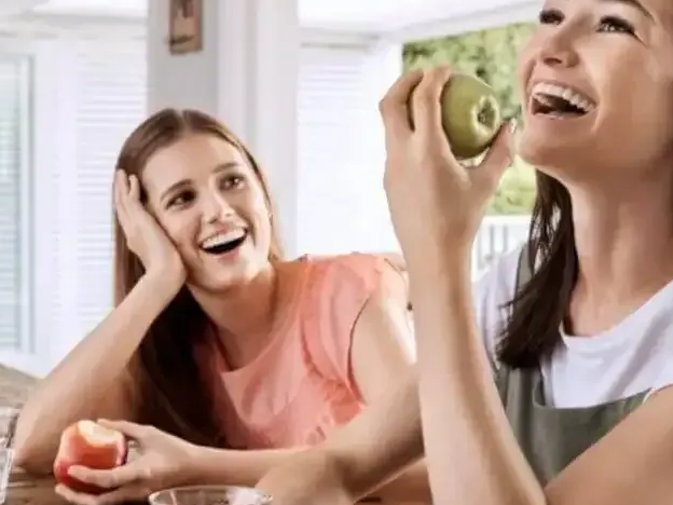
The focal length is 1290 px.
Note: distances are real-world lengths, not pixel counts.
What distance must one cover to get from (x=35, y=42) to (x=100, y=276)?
110 cm

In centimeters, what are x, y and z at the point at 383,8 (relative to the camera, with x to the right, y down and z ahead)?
(22, -114, 600)

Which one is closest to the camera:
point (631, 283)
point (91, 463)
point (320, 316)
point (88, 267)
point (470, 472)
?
point (470, 472)

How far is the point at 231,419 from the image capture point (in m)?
1.76

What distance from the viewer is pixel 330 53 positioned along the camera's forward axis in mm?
6527

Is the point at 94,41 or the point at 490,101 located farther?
the point at 94,41

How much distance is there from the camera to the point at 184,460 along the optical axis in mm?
1403

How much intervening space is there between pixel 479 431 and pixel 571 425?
7.3 inches

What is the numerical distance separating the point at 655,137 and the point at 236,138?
898 millimetres

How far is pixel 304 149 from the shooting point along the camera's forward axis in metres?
6.47

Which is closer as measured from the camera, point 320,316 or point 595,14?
point 595,14

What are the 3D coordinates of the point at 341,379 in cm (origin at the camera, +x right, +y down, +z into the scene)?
(1, 17, 175)

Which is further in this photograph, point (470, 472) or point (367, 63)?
point (367, 63)

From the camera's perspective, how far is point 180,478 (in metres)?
1.40

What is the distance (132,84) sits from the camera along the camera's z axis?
6.02 m

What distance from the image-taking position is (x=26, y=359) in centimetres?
586

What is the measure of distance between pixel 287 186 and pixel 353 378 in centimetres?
101

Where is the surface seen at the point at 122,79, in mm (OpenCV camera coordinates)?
(-986, -798, 5990)

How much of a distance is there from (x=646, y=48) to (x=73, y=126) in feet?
16.8

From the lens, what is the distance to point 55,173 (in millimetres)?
5853

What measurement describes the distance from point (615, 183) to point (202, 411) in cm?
87

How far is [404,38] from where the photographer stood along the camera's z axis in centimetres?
645

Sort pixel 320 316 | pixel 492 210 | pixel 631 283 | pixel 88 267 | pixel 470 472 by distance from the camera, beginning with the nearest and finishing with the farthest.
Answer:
pixel 470 472, pixel 631 283, pixel 320 316, pixel 88 267, pixel 492 210
